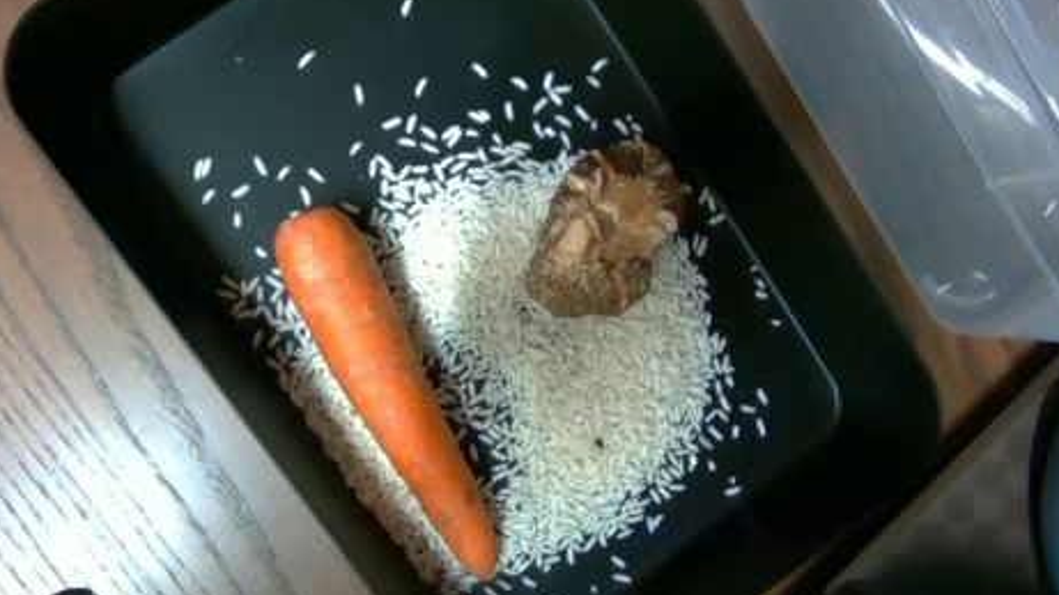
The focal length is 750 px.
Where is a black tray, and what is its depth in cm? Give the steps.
Position in the image: (150, 83)
Endpoints: (244, 415), (730, 65)
Size in the image = √((730 − 244)² + (415 − 65)²) = 599 px
Physical size ≈ 19.3 cm
Distance = focal length × physical size / size in the image = 750 × 19.3 / 599 = 24.2 cm
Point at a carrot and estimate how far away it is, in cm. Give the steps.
Position in the image: (329, 267)
Endpoints: (300, 214), (482, 578)
Size in the image = √((482 − 300)² + (578 − 214)²) = 407 px
Physical size ≈ 13.4 cm
Distance = focal length × physical size / size in the image = 750 × 13.4 / 407 = 24.7 cm
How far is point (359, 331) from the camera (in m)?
0.230
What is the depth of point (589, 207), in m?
0.242
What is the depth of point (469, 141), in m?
0.257
